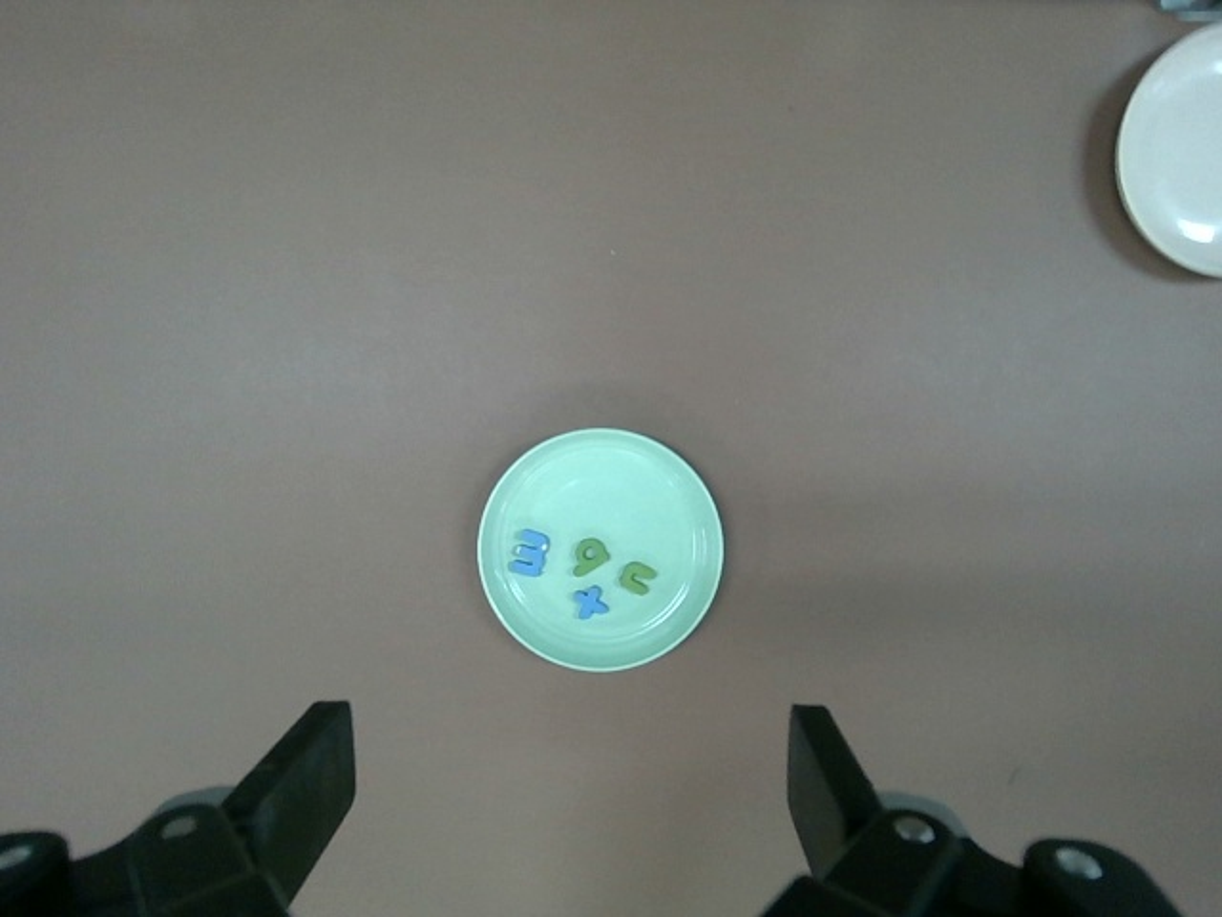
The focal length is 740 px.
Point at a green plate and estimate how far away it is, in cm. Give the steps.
Position in the image: (600, 526)
Edges: (478, 551), (722, 551)
Span in pixels = 722 - 478 = 244 px
True span ~ 20.0 cm
Depth = focal length * true span / span in pixels = 740 * 20.0 / 244 = 60.7 cm
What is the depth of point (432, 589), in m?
0.630
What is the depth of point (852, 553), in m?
0.630
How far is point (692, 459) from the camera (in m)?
0.624
